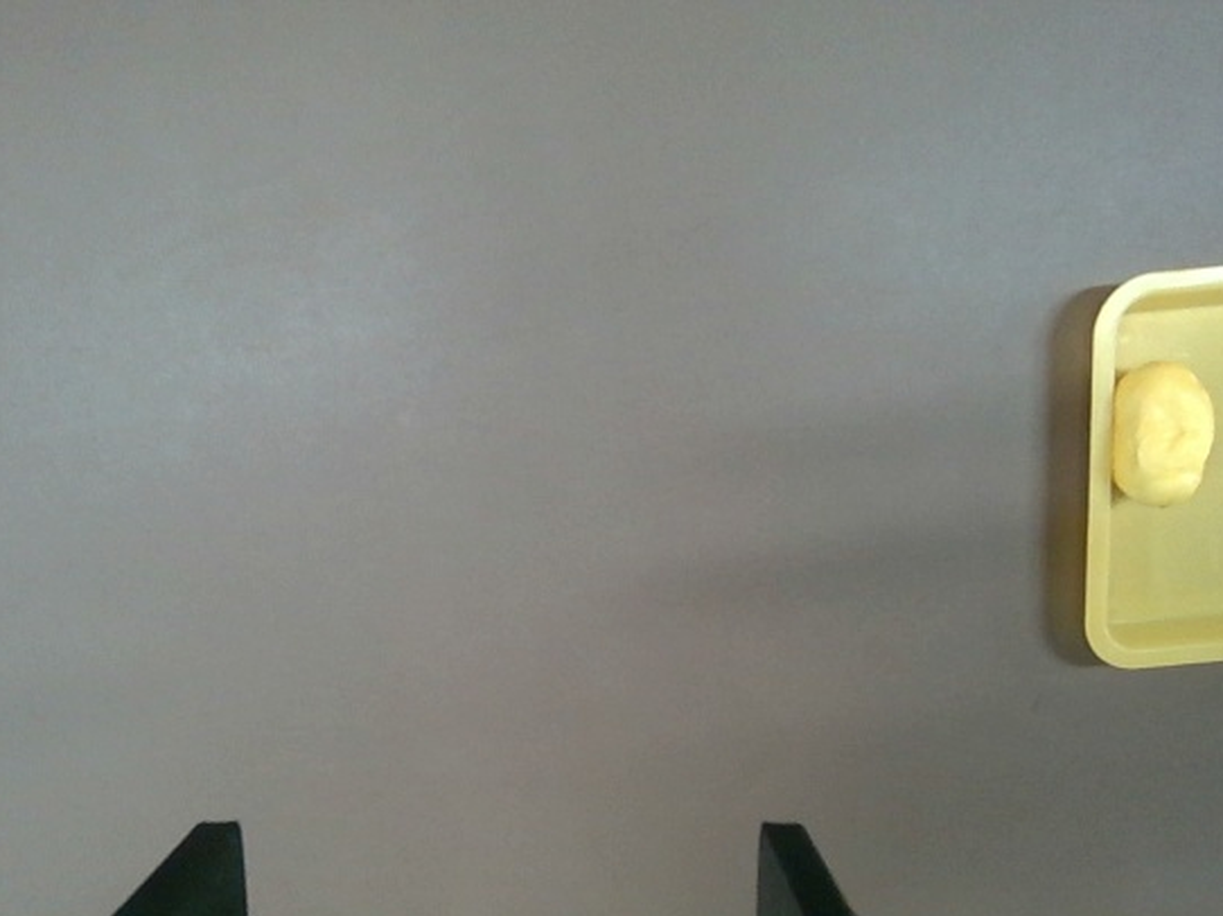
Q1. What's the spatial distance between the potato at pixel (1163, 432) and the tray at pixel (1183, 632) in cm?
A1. Approx. 16.3 centimeters

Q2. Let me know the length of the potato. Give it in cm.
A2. Approx. 9.1 centimeters

